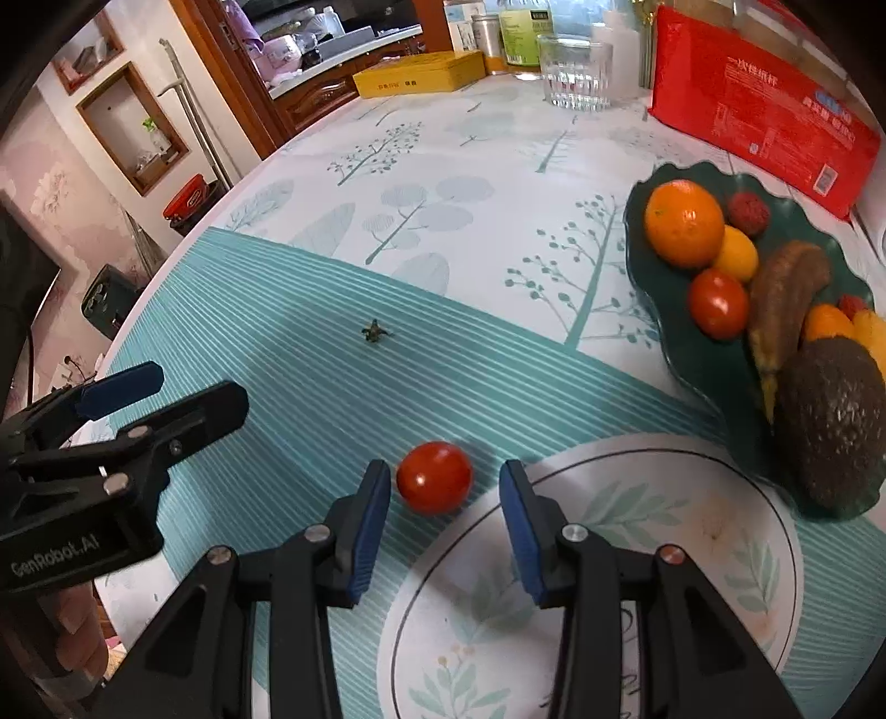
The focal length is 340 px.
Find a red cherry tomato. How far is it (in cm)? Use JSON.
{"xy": [435, 477], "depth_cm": 11.1}
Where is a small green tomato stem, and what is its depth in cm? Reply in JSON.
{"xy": [376, 331], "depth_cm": 16.7}
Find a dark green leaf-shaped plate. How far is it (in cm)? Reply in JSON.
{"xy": [714, 367], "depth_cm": 11.4}
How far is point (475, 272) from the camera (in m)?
0.173
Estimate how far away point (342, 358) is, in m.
0.167
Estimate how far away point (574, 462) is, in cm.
12.4
